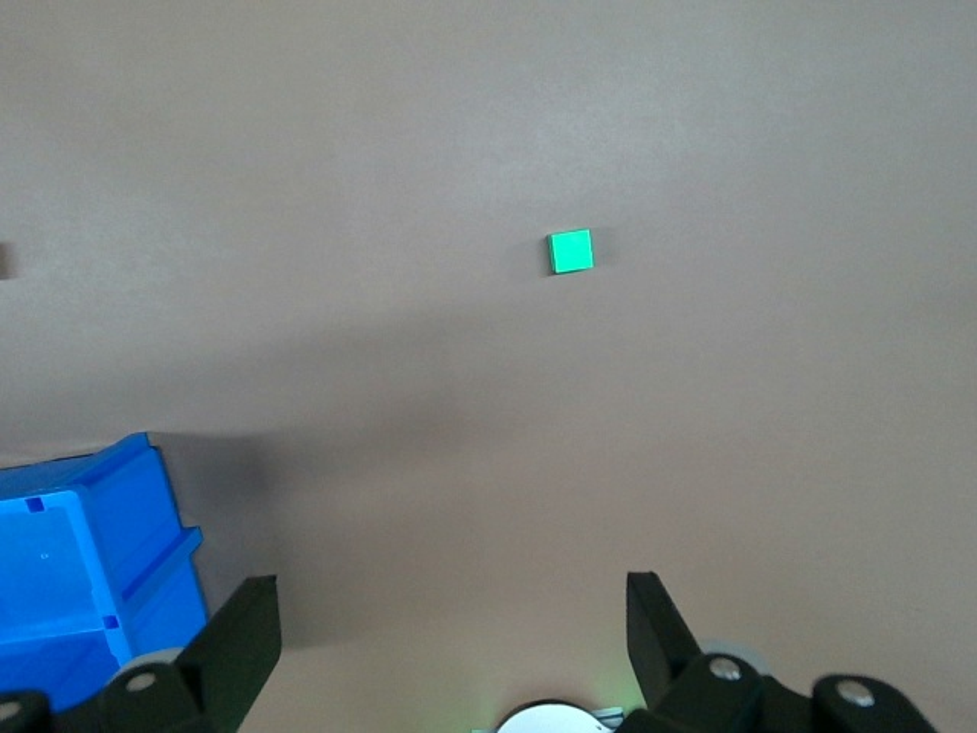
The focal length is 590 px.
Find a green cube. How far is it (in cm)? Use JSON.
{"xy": [571, 252], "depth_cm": 54.9}
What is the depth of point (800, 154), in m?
0.548
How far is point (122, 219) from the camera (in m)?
0.568
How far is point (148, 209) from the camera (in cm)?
56.6
